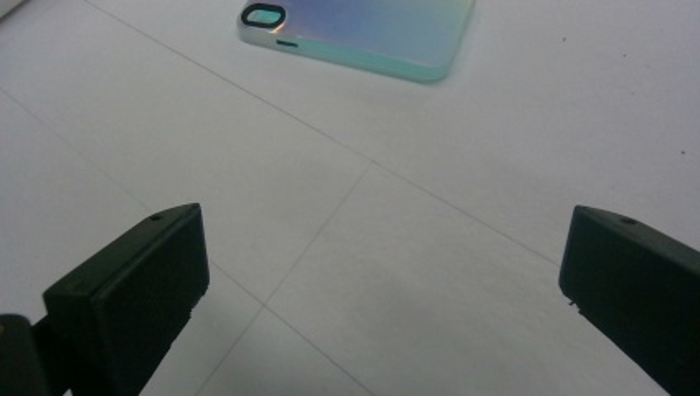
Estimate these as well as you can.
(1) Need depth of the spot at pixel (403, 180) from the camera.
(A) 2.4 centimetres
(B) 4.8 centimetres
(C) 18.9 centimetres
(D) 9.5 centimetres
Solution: C
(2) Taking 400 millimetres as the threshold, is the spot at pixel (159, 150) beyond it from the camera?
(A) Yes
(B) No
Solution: B
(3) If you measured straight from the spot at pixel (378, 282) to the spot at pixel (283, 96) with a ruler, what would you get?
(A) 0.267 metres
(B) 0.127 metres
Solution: B
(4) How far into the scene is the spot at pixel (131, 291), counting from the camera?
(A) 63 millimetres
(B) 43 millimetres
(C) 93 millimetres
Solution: A
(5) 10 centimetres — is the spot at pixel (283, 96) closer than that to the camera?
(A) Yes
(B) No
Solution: B
